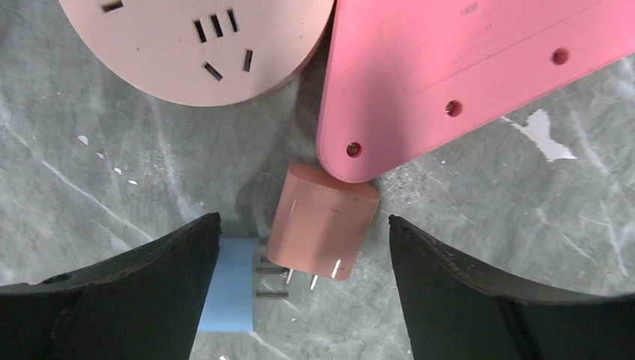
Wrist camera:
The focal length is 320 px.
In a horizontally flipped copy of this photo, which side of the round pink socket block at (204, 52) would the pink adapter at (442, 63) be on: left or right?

left

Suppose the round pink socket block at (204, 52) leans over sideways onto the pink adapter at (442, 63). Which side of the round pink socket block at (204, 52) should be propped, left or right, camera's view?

right

